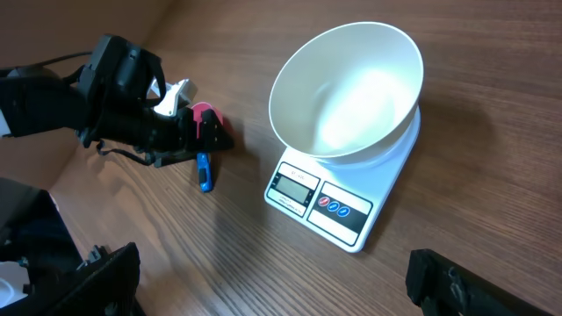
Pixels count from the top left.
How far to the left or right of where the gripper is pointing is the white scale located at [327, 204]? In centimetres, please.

Should be 5.9 cm to the right.

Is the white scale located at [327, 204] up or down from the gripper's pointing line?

The gripper should go down.

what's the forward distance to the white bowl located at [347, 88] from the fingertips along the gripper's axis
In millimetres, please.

Close to 302 mm.

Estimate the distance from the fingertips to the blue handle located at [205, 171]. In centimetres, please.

40.1 cm away.

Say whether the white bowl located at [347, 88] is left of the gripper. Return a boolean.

False

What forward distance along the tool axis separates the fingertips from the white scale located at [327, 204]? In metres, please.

0.220 m more.

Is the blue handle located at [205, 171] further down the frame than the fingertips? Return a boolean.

False.

